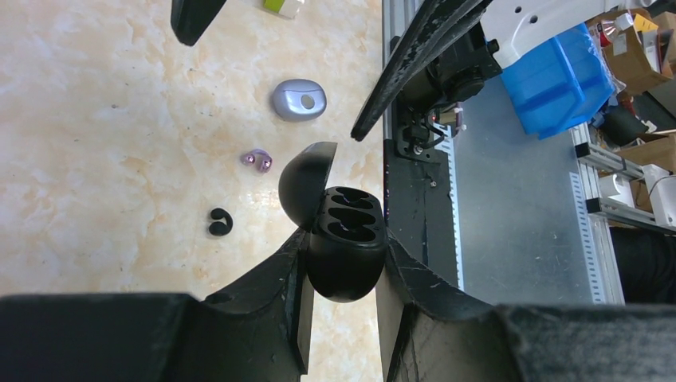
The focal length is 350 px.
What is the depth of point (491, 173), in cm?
57.0
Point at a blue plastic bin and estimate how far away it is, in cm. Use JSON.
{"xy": [557, 81], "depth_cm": 57.5}
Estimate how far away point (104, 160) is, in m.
0.296
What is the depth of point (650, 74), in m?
2.471
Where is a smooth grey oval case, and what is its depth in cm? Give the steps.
Location: (299, 95)
Edges: (272, 100), (326, 100)
Apparent span = 326 − 272 = 54 px
Physical span ≈ 6.2 cm
Depth = focal length × physical span ÷ apparent span = 350 × 6.2 ÷ 54 = 40.2 cm
